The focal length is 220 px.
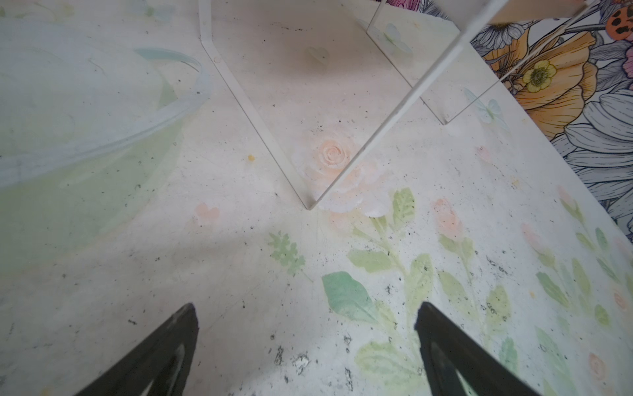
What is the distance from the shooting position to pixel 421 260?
0.220 m

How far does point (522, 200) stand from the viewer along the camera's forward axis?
341 millimetres

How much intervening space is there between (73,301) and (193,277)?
0.058 m

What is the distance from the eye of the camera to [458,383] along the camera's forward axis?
8.0cm

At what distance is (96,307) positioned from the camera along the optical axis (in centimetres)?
12.3

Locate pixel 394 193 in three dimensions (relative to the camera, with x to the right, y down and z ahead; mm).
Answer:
(95, 3, 247)

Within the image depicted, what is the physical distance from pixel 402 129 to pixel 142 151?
293 millimetres

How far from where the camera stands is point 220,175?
0.182 metres

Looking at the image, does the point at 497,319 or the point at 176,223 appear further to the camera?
the point at 497,319

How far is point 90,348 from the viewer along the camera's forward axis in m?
0.116

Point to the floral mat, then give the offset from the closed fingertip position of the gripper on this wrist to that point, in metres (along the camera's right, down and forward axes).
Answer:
(240, 256), offset (-0.049, -0.006, 0.067)

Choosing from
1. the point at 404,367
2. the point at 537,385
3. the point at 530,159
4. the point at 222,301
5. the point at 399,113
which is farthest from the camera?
the point at 530,159

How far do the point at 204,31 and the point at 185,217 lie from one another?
0.606ft

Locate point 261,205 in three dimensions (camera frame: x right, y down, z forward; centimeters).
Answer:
(-3.9, 1.1, 18.4)

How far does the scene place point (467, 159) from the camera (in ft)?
1.089

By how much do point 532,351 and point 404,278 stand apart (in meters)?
0.158

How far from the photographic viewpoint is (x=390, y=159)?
10.57 inches

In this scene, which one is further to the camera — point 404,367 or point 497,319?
point 497,319
